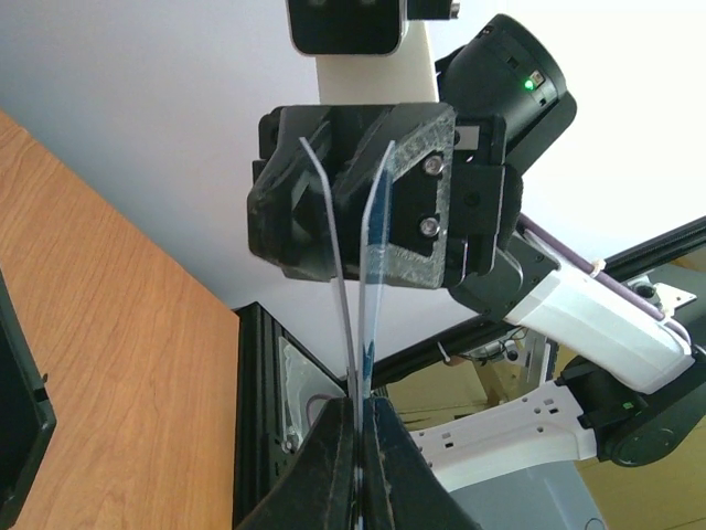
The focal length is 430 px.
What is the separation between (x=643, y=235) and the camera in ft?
2.390

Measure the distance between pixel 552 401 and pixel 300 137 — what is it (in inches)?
15.59

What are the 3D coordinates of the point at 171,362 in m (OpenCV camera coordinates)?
(-0.184, 0.100, 0.444)

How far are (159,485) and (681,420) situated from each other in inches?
17.24

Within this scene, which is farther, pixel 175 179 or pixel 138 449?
pixel 175 179

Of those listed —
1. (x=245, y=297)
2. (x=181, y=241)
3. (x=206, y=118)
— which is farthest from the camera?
(x=245, y=297)

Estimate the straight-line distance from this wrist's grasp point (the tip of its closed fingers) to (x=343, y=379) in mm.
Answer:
785

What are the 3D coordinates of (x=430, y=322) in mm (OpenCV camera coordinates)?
(147, 102, 781)

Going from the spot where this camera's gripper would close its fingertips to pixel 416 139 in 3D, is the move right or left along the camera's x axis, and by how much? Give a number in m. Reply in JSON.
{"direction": "right", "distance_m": 0.018}

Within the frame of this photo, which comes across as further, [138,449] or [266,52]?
[266,52]

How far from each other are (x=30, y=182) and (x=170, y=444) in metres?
0.267

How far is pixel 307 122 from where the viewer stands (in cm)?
14.0

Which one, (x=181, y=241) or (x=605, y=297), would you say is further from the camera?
(x=181, y=241)

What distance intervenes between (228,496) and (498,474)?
267 millimetres

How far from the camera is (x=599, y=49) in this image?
1.624 ft

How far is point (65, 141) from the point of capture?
18.23 inches

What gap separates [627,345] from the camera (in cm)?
32.8

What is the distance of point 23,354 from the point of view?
0.225m

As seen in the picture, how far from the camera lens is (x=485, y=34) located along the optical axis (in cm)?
22.4

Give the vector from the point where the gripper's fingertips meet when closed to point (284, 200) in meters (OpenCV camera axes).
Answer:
(-0.017, -0.051, 0.011)

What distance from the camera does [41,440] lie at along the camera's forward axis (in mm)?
219

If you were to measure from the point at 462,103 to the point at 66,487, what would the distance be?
1.152ft

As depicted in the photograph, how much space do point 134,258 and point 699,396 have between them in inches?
21.25

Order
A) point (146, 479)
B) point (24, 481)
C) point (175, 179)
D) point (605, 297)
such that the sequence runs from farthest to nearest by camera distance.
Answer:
point (175, 179) > point (146, 479) > point (605, 297) > point (24, 481)

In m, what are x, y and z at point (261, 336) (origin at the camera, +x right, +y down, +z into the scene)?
(-0.131, 0.104, 0.645)

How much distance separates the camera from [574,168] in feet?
1.994

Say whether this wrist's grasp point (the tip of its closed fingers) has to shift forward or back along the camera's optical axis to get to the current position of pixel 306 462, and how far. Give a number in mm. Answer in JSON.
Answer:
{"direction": "back", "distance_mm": 30}
